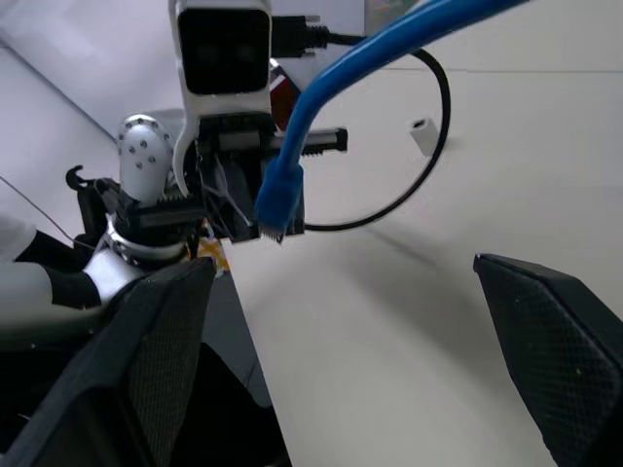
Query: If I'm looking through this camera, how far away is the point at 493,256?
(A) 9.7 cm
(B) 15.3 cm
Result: A
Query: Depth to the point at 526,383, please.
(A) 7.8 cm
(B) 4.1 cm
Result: A
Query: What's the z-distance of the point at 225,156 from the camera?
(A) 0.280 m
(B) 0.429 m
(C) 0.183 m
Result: C
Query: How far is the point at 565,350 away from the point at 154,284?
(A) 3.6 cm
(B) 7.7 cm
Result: B
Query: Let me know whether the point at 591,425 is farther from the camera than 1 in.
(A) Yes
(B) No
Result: A
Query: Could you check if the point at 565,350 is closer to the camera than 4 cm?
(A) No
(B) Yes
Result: A
